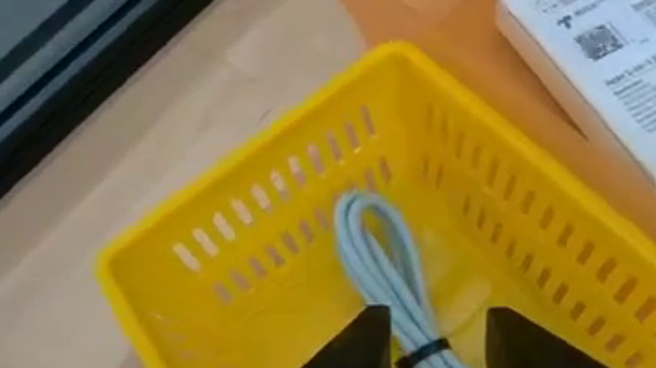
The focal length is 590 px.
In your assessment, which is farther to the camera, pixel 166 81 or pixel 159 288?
pixel 166 81

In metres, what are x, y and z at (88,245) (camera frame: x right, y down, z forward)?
(-0.090, 0.023, 0.227)

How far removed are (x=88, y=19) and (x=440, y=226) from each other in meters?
0.185

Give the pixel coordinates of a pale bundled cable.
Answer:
(390,292)

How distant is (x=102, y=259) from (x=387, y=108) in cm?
9.3

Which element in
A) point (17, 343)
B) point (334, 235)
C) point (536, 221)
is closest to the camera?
point (536, 221)

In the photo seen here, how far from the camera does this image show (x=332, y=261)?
0.201 meters

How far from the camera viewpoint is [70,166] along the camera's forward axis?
0.811 ft

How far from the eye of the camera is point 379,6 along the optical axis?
0.737ft

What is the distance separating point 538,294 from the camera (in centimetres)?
18.0

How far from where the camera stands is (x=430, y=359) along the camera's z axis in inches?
6.67

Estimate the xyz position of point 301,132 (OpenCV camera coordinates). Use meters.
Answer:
(-0.007, -0.015, 0.174)

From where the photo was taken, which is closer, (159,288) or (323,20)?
(159,288)

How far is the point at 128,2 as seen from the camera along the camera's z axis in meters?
0.281

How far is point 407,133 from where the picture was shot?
7.66 inches

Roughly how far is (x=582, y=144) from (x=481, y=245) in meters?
0.053

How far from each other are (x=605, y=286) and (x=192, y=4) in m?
0.220

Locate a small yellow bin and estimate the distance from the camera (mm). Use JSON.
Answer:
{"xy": [272, 226], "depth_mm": 189}

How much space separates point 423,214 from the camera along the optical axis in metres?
0.204
